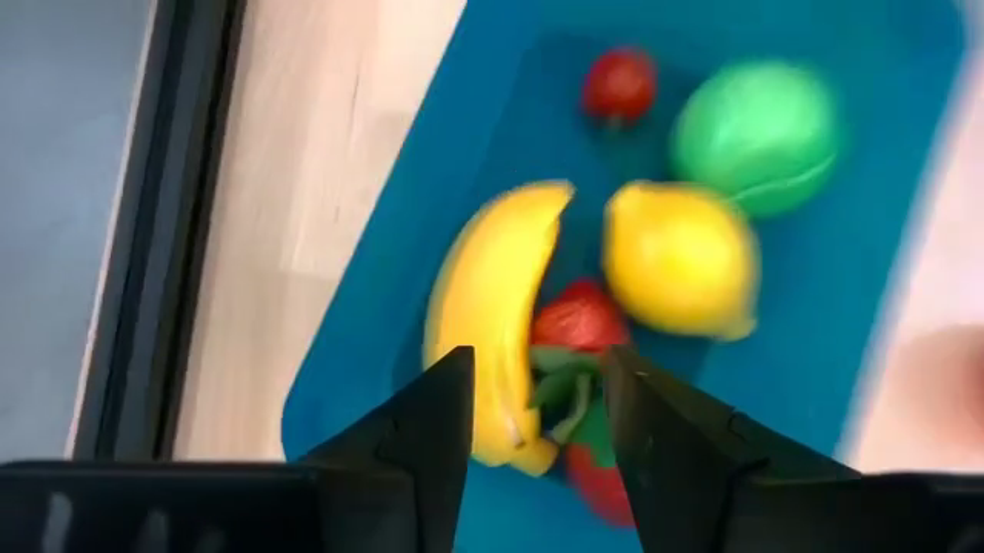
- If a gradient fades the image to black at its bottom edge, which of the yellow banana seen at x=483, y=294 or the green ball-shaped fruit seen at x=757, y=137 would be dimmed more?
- the yellow banana
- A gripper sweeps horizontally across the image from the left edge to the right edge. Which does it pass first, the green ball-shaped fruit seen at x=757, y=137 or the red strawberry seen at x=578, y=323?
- the red strawberry
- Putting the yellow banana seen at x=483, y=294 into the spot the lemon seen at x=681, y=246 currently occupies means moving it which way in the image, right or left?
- right
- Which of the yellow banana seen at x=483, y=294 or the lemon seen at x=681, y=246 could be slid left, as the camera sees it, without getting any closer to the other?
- the yellow banana
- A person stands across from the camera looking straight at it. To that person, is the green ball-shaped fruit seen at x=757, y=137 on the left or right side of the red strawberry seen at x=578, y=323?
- left
